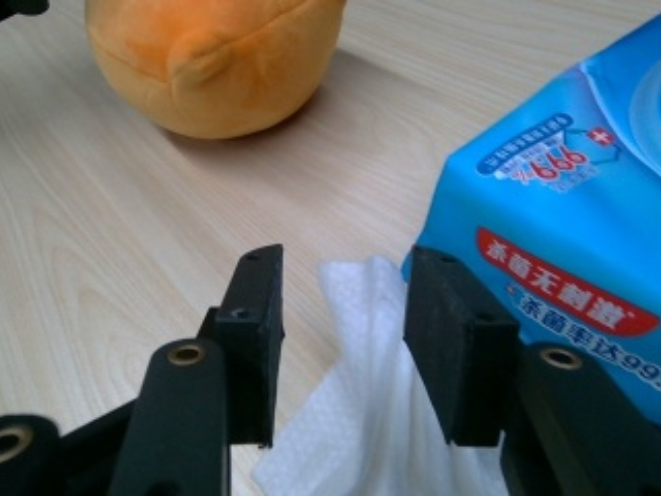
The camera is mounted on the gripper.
Give me the range from the camera to the blue wet-wipe pack @ (608, 222). Answer in m. 0.117
Which one is more distant from the lens: pixel (155, 195) or the wet wipe @ (356, 408)? pixel (155, 195)
Report the depth value at pixel (476, 296). Answer in m. 0.079
